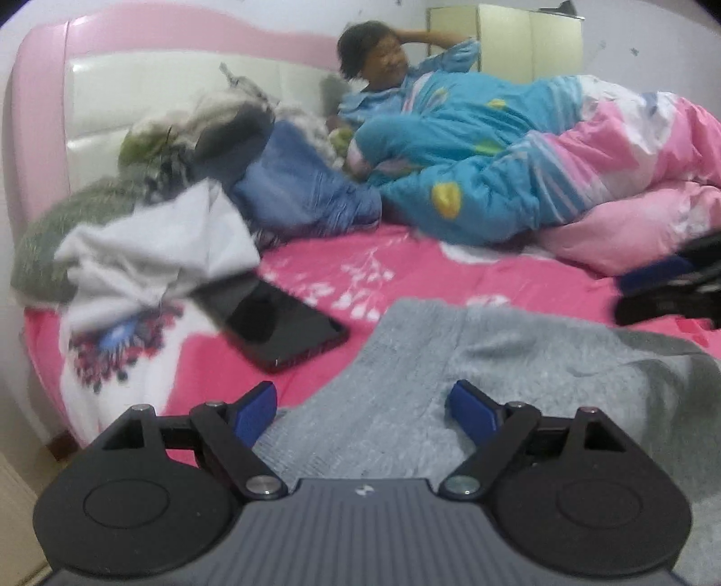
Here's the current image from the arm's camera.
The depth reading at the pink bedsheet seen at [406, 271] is forty centimetres.
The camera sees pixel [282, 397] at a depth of twenty-one centimetres.
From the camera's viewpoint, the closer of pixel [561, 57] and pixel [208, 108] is pixel [208, 108].
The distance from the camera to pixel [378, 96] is eighty-nine centimetres.
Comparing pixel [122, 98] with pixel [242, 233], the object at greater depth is pixel [122, 98].
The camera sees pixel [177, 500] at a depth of five centimetres.
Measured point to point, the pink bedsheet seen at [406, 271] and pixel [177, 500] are thirty-six centimetres apart.
